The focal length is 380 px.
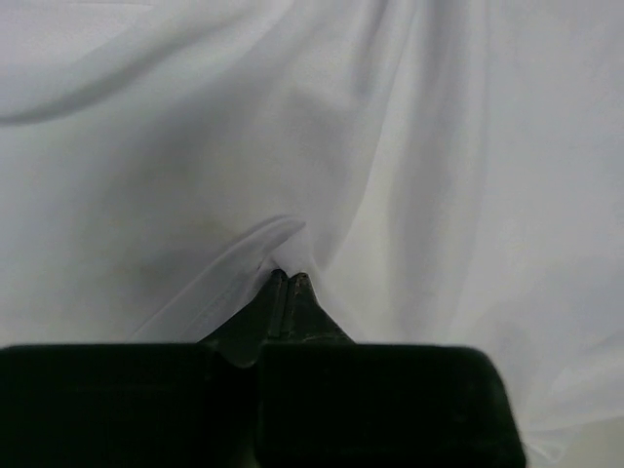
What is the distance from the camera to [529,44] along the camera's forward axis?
15.0 centimetres

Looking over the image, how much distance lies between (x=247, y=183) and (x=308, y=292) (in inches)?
1.78

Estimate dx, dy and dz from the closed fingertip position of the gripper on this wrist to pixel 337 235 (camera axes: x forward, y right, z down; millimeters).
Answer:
(3, 19, -18)

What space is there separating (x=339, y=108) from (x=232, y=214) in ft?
0.17

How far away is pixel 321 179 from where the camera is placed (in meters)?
0.14

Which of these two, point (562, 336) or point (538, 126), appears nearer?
point (538, 126)

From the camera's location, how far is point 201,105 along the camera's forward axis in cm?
12.2

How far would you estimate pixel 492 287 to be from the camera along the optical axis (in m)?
0.19

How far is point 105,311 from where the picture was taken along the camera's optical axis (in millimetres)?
134

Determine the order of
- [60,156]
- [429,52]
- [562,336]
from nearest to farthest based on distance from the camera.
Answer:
[60,156], [429,52], [562,336]

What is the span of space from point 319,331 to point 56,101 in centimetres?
9.8

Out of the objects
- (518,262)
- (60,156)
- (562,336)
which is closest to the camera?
(60,156)

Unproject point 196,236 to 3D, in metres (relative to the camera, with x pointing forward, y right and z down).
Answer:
(0.136, -0.038, 0.000)

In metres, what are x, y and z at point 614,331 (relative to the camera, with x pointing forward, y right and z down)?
(0.220, 0.181, 0.054)

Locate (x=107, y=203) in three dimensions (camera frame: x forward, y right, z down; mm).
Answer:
(123, -64, -11)

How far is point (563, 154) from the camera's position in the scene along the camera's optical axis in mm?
173

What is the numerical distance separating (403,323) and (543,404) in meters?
0.12

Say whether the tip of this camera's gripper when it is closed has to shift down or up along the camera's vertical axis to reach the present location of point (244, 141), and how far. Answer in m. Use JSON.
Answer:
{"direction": "up", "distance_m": 0.049}

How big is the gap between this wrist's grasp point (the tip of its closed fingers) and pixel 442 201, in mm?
71

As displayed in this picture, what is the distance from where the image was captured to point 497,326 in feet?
0.65

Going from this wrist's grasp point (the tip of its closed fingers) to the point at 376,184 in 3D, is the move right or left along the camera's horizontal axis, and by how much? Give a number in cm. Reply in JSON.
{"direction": "right", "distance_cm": 3.4}

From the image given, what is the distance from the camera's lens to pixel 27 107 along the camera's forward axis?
0.11m

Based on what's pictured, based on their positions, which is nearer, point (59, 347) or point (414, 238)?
point (59, 347)

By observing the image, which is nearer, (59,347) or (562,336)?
(59,347)

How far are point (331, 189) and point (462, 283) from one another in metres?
0.08

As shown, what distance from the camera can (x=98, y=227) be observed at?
0.12m

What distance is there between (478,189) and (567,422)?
6.48 inches
